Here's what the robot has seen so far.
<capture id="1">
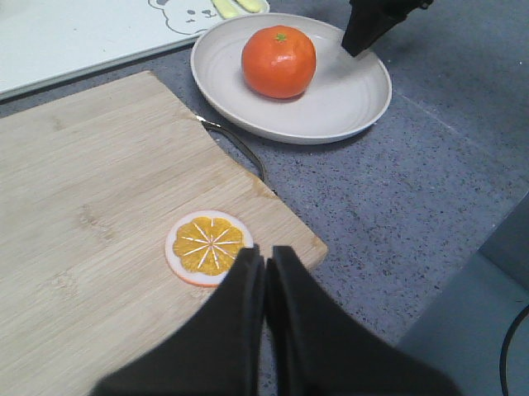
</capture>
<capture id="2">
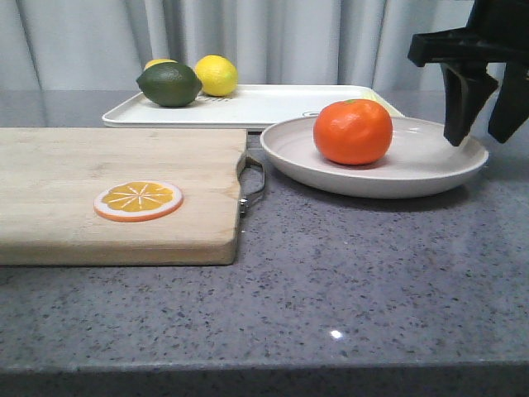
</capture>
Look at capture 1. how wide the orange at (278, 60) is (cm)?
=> Approximately 7.0 cm.
